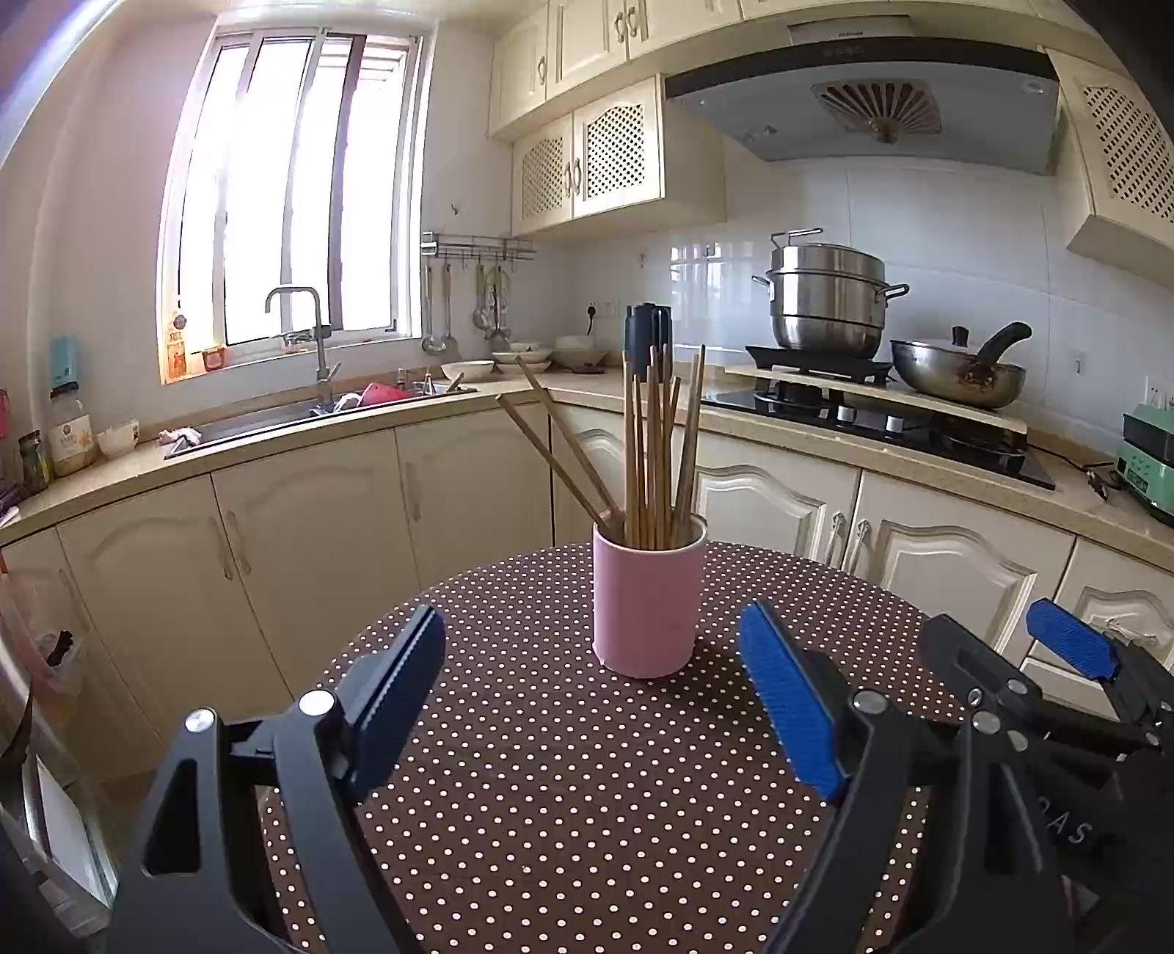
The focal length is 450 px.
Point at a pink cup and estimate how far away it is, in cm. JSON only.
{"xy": [646, 591], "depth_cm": 29.7}
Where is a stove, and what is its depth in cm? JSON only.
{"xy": [947, 428], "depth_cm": 72.3}
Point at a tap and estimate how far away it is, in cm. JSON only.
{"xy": [320, 332], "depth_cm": 110.4}
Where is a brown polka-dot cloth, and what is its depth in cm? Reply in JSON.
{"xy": [560, 806], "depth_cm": 21.7}
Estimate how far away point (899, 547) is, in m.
0.626
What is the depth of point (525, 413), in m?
1.172
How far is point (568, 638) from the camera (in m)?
0.374
